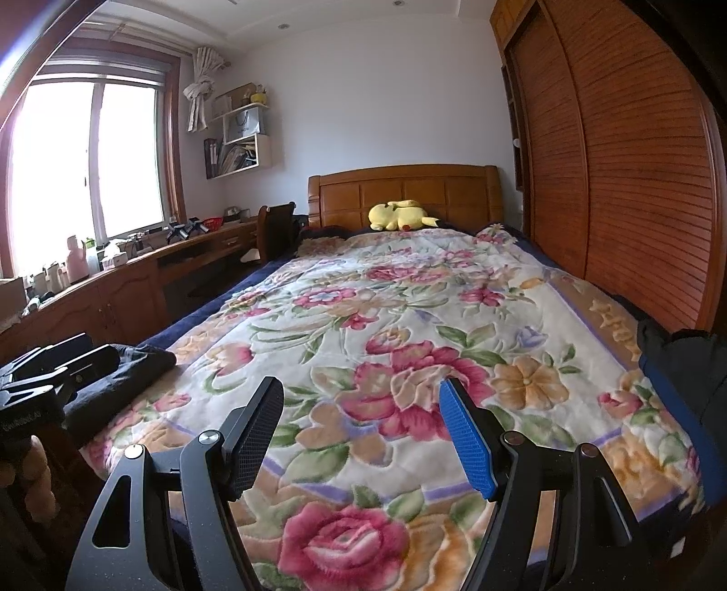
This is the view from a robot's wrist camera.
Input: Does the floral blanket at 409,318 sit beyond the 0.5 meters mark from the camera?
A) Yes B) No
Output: A
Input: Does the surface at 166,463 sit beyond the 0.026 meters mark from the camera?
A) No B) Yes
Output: B
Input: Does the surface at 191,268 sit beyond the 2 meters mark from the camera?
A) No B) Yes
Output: A
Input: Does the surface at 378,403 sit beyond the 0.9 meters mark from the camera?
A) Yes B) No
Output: B
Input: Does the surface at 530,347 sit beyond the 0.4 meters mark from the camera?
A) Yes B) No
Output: A
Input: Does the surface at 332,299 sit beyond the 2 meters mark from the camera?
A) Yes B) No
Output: B
